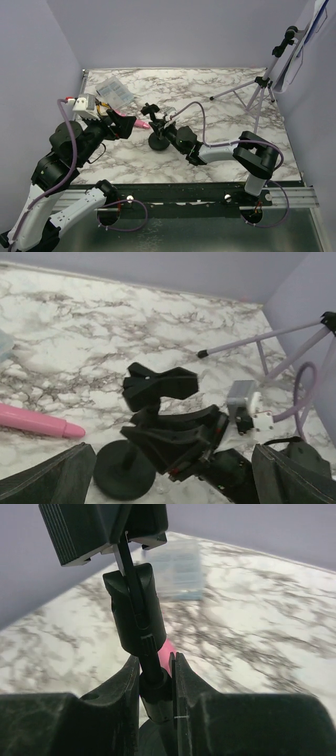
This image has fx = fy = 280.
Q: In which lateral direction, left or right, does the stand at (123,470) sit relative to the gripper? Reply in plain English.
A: With the gripper as reference, the stand at (123,470) sits to the left.
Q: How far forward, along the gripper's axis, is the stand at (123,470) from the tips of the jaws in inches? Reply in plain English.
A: Looking down the gripper's axis, the fingertips are behind the stand at (123,470) by 6.6 inches.
